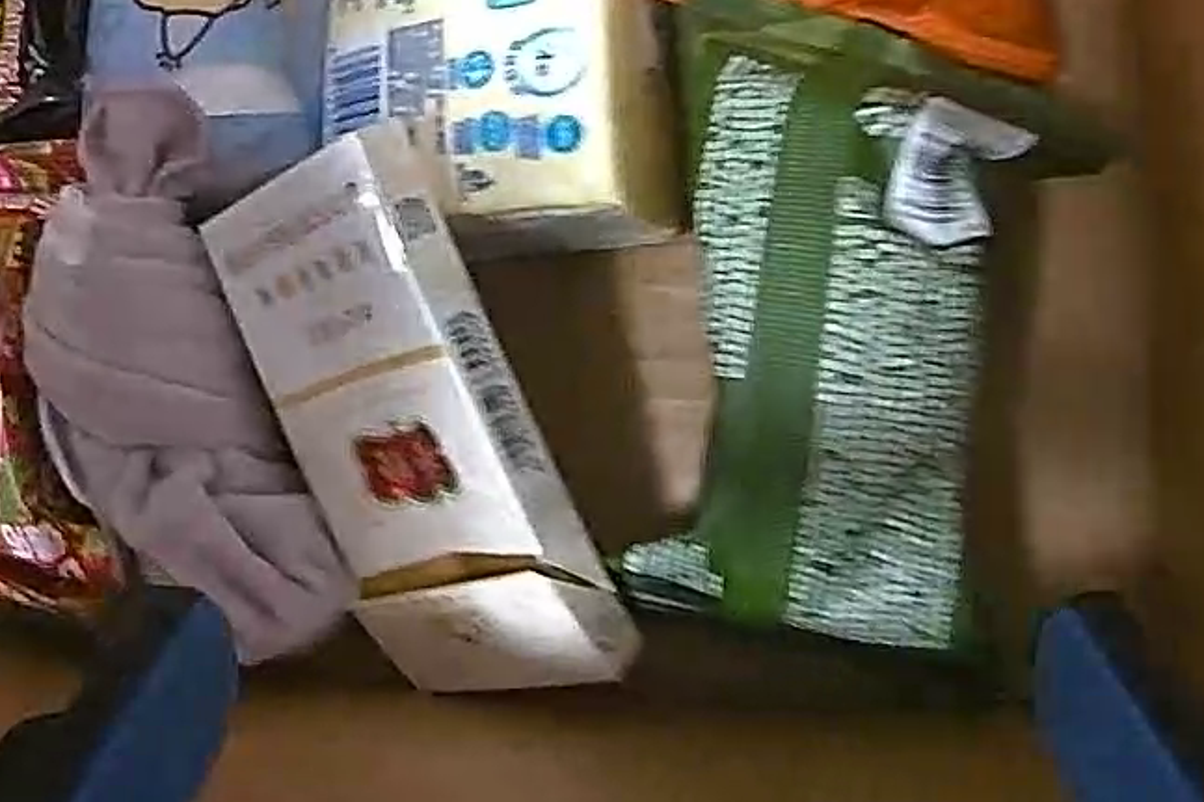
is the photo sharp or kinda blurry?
it's fairly blurry, so most of the printed text can't be read.

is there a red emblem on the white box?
yes, there's a red emblem on its front.

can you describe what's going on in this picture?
a gripper with two blue fingers is hovering over a jumble of items on a brown surface. there's a white carton with a red emblem, a bundle of pinkish-grey fabric, a green and white striped item with a tag, and a yellowish package with blue markings. shiny red packaging sits along the left edge and something orange pokes in at the top.

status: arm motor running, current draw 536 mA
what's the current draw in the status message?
536 mA

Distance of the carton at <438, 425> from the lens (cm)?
19.9

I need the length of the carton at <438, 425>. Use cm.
10.6

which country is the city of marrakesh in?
morocco

